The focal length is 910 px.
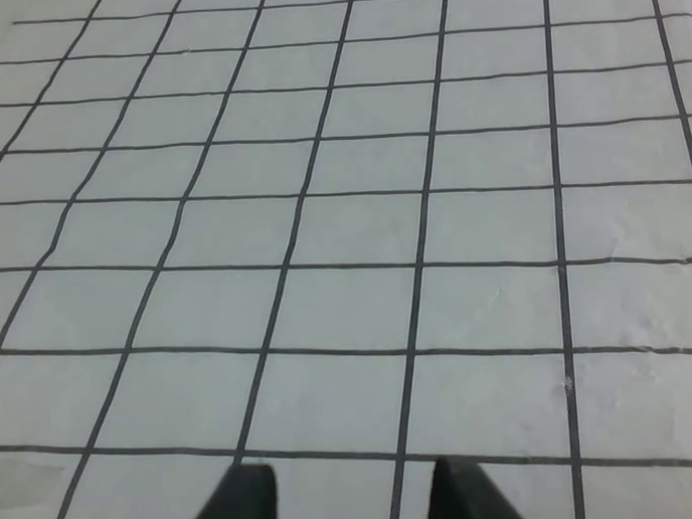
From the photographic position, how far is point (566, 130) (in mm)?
353

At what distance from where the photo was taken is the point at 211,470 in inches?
9.84

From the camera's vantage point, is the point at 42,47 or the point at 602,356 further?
the point at 42,47

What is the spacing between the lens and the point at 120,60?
433 mm

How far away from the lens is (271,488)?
0.346 ft

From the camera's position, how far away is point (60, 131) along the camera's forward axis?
0.39 metres

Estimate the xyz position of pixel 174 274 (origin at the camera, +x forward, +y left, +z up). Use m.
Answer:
(0.314, 0.060, -0.005)

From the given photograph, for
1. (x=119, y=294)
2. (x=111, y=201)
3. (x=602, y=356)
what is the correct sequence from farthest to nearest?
(x=111, y=201), (x=119, y=294), (x=602, y=356)

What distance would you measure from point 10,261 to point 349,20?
7.95 inches

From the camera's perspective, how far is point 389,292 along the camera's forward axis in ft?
0.97

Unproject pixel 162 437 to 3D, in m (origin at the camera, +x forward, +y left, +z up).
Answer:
(0.260, 0.053, -0.051)

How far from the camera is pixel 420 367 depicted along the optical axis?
270 millimetres

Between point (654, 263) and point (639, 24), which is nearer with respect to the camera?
point (654, 263)

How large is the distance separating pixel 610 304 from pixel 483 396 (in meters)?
0.05

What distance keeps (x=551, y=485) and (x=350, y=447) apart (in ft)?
0.18

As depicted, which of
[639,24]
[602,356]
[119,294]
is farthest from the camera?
[639,24]

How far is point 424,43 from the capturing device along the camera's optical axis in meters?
0.41

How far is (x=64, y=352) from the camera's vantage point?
0.29 meters

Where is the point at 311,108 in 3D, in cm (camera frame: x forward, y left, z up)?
(38.5, 1.5, 6.4)

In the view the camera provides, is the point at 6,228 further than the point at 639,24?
No

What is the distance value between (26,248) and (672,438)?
0.23 m

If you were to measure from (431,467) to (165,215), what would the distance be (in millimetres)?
151

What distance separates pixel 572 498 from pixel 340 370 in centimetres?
7.7
